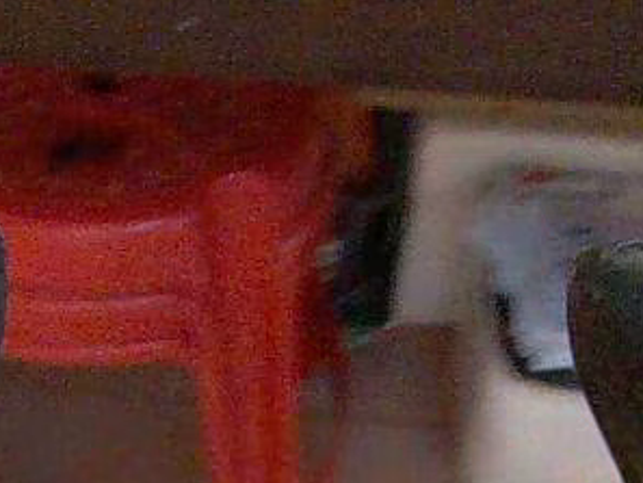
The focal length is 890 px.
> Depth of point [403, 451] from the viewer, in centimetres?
Somewhere near 94.3 centimetres.
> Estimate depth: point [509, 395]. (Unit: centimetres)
Depth: 76.4 centimetres.
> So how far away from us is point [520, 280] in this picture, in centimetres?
The depth is 76.1 centimetres.
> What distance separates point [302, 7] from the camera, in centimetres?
Its depth is about 25.0 centimetres.
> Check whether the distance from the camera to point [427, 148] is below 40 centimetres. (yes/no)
No
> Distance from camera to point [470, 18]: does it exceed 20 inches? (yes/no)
No
